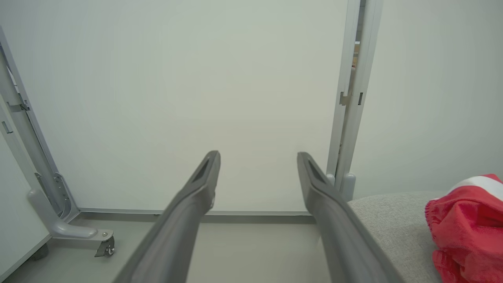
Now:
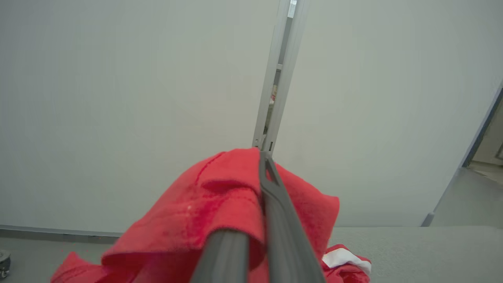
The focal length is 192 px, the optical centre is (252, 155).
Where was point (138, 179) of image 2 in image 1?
[202, 151]
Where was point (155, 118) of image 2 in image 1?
[212, 78]
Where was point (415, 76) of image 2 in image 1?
out of view
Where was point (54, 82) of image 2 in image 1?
[110, 55]
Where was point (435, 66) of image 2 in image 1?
out of view
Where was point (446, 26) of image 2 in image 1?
out of view
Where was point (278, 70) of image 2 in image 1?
out of view
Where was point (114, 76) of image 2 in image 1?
[165, 35]
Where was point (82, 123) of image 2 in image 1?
[142, 95]
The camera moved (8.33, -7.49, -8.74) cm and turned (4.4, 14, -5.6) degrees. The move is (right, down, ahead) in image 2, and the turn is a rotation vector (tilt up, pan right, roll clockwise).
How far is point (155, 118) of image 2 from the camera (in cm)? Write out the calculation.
In image 1: (212, 78)
Lens distortion: small
Corrected for the turn = (212, 78) rotated by (-4.4, -14, 5.6) degrees = (169, 83)
Shift in y = 83 - 118 = -35 px
Pixels from centre = 83 - 155 = -72 px
Depth = (focal length * move down - pixels from centre * move ahead) / shift = (192 * (-7.49) - (-72) * (-8.74)) / (-35) = (-1438.08 - 629.28) / (-35) = -2067.36 / (-35) = 59.1 cm
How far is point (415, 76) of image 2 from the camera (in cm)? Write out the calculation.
In image 1: out of view, so can't triangulate
Depth: about 63.4 cm
